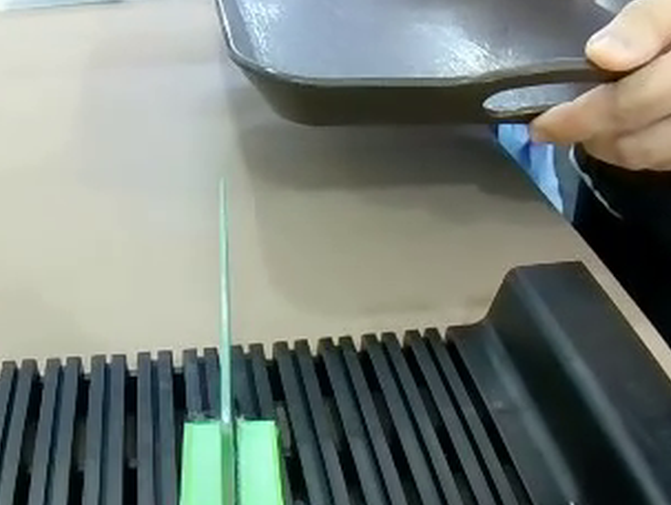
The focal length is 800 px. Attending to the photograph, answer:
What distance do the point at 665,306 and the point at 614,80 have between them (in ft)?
0.666

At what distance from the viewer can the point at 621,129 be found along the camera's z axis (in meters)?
0.301

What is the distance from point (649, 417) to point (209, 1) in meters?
0.630

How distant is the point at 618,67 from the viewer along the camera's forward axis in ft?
0.936

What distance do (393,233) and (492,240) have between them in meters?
0.047

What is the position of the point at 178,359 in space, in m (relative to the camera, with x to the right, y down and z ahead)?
(-0.057, 0.039, 0.287)

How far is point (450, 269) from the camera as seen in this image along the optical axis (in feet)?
1.139

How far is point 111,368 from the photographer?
0.883 ft

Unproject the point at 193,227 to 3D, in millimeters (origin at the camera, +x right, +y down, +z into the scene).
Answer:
(-66, -12, 371)

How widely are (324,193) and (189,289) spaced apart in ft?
0.347

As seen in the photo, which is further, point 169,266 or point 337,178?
point 337,178

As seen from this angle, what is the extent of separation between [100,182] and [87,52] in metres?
0.241

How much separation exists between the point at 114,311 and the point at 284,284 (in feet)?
0.234

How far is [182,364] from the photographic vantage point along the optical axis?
283 millimetres

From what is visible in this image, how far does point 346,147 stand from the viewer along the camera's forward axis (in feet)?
1.497

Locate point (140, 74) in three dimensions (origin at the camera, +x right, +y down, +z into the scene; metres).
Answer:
(-0.139, -0.130, 0.557)

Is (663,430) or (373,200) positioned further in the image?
(373,200)

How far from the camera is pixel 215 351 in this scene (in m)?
0.282

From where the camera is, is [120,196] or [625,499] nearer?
[625,499]

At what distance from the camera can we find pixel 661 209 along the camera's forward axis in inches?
17.02

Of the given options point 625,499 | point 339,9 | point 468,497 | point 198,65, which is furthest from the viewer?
point 198,65

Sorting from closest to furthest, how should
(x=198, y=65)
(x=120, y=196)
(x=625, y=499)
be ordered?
(x=625, y=499), (x=120, y=196), (x=198, y=65)

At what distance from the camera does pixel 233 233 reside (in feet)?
1.206
